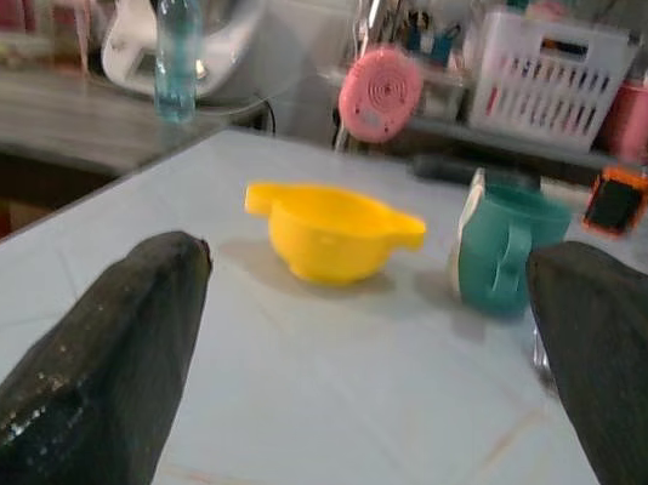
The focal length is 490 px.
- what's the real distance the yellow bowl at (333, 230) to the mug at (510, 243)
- 123 millimetres
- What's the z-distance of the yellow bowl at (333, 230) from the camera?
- 341 millimetres
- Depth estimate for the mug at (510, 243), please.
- 340 millimetres
